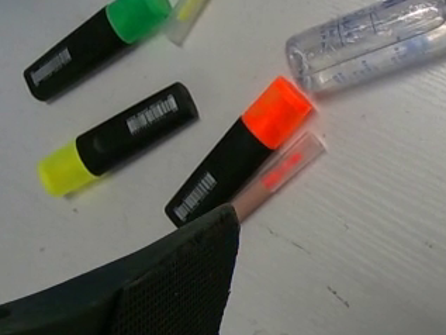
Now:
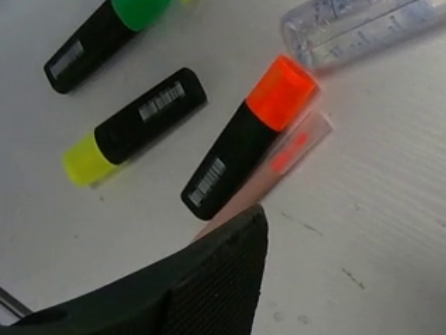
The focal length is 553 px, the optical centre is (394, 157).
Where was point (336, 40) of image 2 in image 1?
[340, 66]
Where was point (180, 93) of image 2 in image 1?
[173, 107]
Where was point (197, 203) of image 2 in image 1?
[183, 217]
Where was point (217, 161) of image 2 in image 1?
[207, 175]
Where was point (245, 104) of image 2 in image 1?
[241, 121]
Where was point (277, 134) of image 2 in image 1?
[271, 152]
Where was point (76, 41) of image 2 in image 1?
[63, 48]
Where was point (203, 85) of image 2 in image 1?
[195, 101]
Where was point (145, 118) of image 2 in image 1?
[133, 130]
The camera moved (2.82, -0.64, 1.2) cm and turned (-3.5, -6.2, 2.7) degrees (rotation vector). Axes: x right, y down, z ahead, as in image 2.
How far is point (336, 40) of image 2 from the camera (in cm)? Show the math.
Match in image 1: (340, 66)
Lens distortion: small
Corrected for the turn = (340, 66) rotated by (3.5, 6.2, -2.7) degrees = (395, 33)
Disparity in x = 395 - 336 = 59 px
Pixels from centre = 395 - 394 = 1 px
Depth = (focal length × move right - pixels from centre × move ahead) / disparity = (553 × 2.82 - 1 × 1.2) / 59 = (1559.46 - 1.2) / 59 = 1558.26 / 59 = 26.4 cm
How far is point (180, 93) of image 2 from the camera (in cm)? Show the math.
Match in image 1: (173, 107)
Lens distortion: small
Corrected for the turn = (173, 107) rotated by (3.5, 6.2, -2.7) degrees = (236, 84)
Disparity in x = 236 - 180 = 56 px
Pixels from centre = 236 - 394 = -158 px
Depth = (focal length × move right - pixels from centre × move ahead) / disparity = (553 × 2.82 - (-158) × 1.2) / 56 = (1559.46 - (-189.6)) / 56 = 1749.06 / 56 = 31.2 cm
